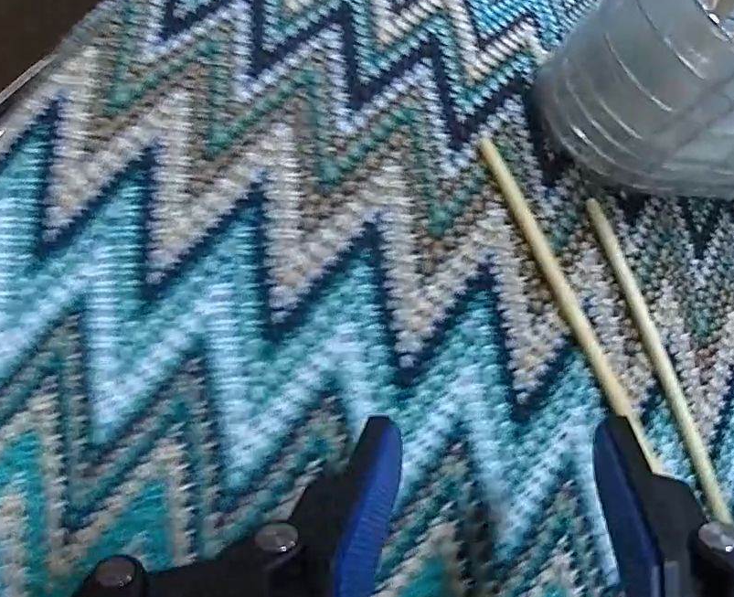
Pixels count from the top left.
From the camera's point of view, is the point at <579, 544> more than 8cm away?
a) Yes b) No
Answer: a)
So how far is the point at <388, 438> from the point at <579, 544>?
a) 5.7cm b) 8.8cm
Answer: b)
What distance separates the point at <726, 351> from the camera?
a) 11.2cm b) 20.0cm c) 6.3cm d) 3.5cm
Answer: b)
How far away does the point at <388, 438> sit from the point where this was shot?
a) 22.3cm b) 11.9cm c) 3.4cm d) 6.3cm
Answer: b)
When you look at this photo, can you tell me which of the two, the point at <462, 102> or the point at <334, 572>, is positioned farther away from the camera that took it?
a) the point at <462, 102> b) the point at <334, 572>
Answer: a)
